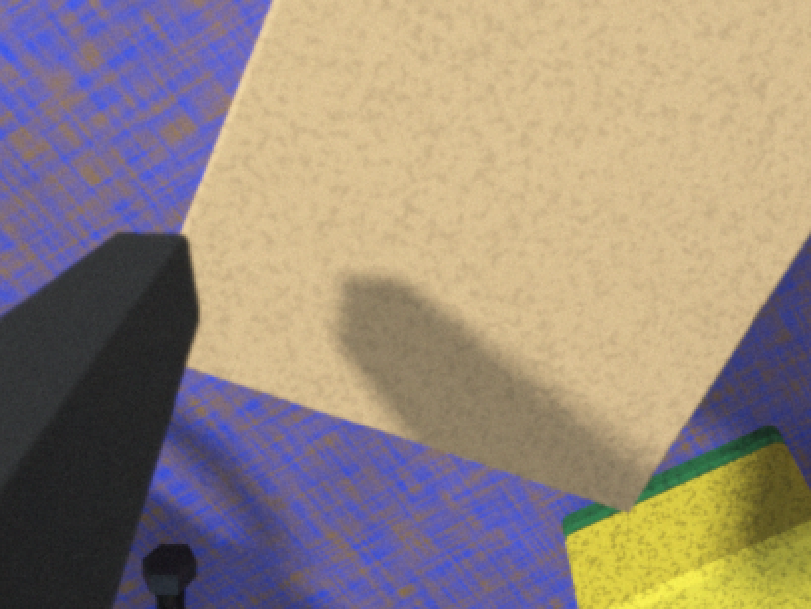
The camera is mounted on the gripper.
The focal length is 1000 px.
three-part fingertip move to the bolt at x=169, y=586: Left: 8.6 centimetres, down: 15.9 centimetres, forward: 7.9 centimetres.
point x=78, y=98 L/R of the jaws: Left.
the box at x=605, y=42 vertical offset from gripper line, end-effector frame: Up: 1.6 centimetres.
the box at x=605, y=42 lateral position vs fingertips: Right: 1.0 centimetres.
point x=576, y=473 camera depth: 14.8 centimetres.
sideways offset of point x=576, y=473 from fingertips: Right: 0.9 centimetres.
Wrist image vertical direction from the gripper axis for point x=576, y=473: Down.
